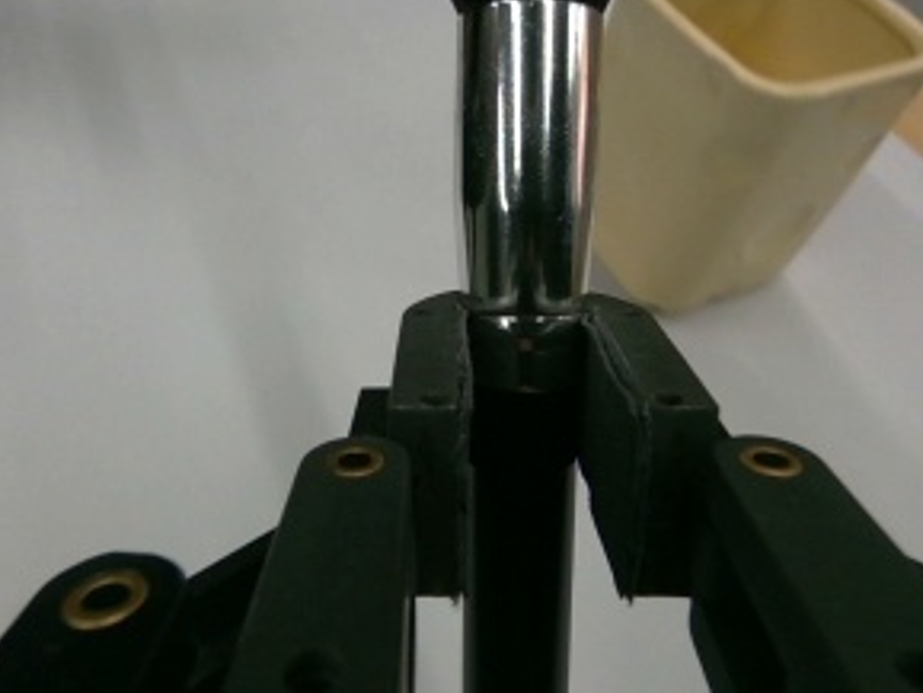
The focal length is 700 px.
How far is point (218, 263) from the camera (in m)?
0.270
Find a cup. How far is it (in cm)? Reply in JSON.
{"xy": [710, 91], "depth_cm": 20.0}
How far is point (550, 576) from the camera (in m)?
0.089
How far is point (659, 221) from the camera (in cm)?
24.1
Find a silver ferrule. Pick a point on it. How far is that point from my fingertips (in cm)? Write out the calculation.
Where the fingertips would meet: at (516, 349), depth ~ 11.2 cm
Silver ferrule: at (531, 36), depth ~ 7.9 cm
Forward = object depth - fingertip depth = 7.9 - 11.2 = -3.3 cm
Right of the fingertips ~ -0.1 cm
Down from the fingertips ~ -3.8 cm
Total distance = sqrt(forward**2 + right**2 + down**2) = sqrt((-3.3)**2 + (-0.1)**2 + (-3.8)**2) = 5.0 cm
